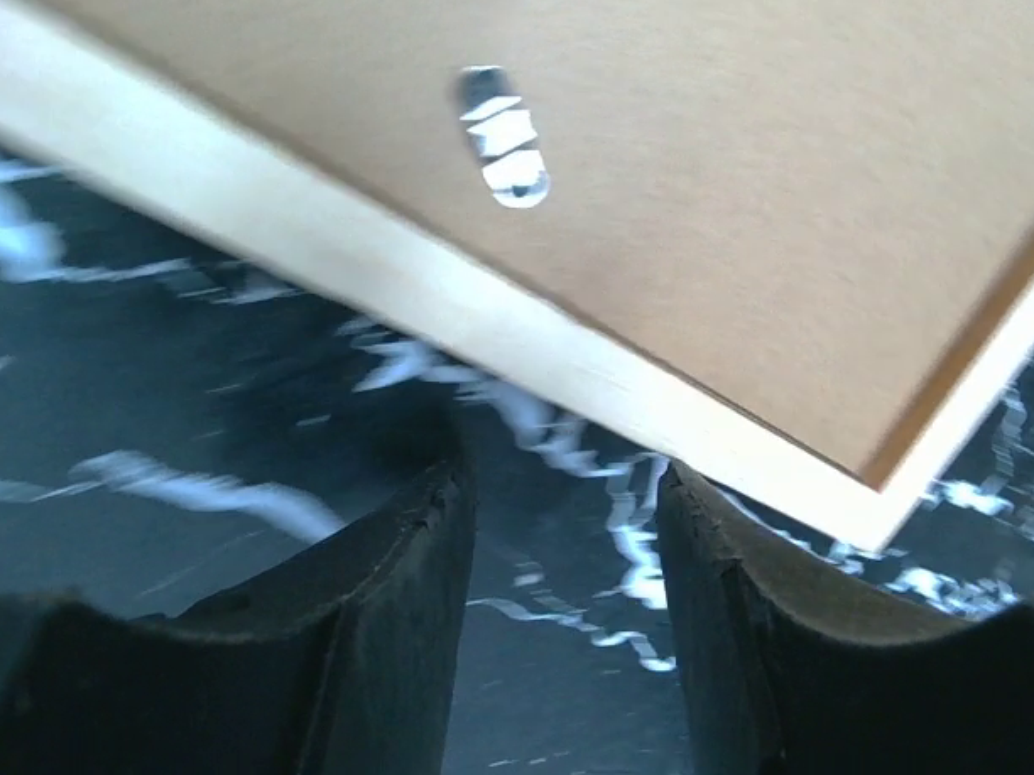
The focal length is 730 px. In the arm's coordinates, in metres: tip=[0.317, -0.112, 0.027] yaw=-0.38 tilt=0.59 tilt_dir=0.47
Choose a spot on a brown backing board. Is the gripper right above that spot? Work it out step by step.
Brown backing board: pixel (823, 130)
Where the gripper would land: (545, 446)
Offset right in the image ≈ 0.056 m
Offset up in the image ≈ 0.063 m
Image right, in the arm's axes = (cos(yaw), sin(yaw)) = (cos(-0.38), sin(-0.38)) = (0.929, -0.371)
Image up, in the arm's axes = (-sin(yaw), cos(yaw)) = (0.371, 0.929)
Move = offset right × image right + offset up × image up = 0.056 × (0.929, -0.371) + 0.063 × (0.371, 0.929) = (0.075, 0.038) m
Goal = tip + move = (0.317, -0.112) + (0.075, 0.038) = (0.392, -0.074) m
Length of the move = √(0.075² + 0.038²) = 0.084 m
Lined up (within 0.02 m)? 0.084 ≥ 0.02, so no
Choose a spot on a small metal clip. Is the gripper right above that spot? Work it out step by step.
Small metal clip: pixel (495, 113)
Where the gripper would land: (545, 446)
Offset right in the image ≈ -0.011 m
Offset up in the image ≈ 0.068 m
Image right, in the arm's axes = (cos(yaw), sin(yaw)) = (cos(-0.38), sin(-0.38)) = (0.929, -0.371)
Image up, in the arm's axes = (-sin(yaw), cos(yaw)) = (0.371, 0.929)
Move = offset right × image right + offset up × image up = -0.011 × (0.929, -0.371) + 0.068 × (0.371, 0.929) = (0.015, 0.067) m
Goal = tip + move = (0.317, -0.112) + (0.015, 0.067) = (0.332, -0.045) m
Length of the move = √(0.015² + 0.067²) = 0.069 m
Lined up (within 0.02 m)? 0.069 ≥ 0.02, so no
